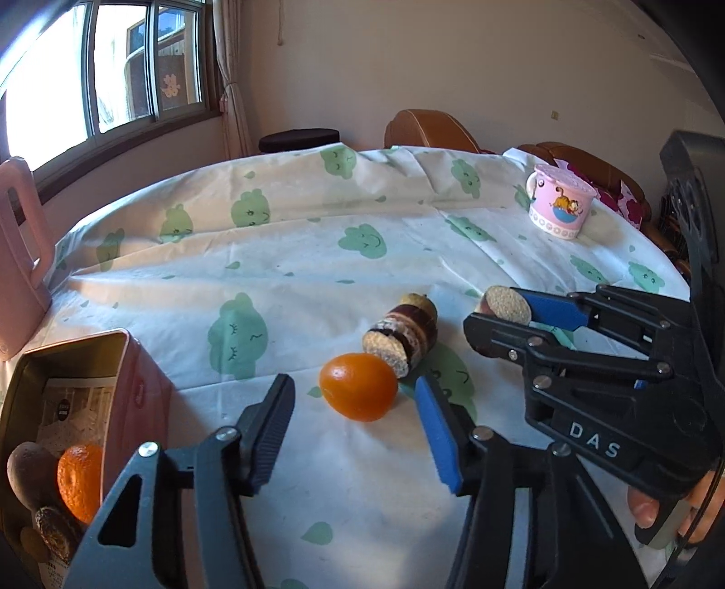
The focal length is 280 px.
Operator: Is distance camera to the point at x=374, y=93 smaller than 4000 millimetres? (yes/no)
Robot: yes
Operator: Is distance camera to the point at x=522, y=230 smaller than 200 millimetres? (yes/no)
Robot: no
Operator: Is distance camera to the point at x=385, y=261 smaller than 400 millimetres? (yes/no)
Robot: yes
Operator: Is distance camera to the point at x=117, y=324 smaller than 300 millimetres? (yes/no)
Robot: yes
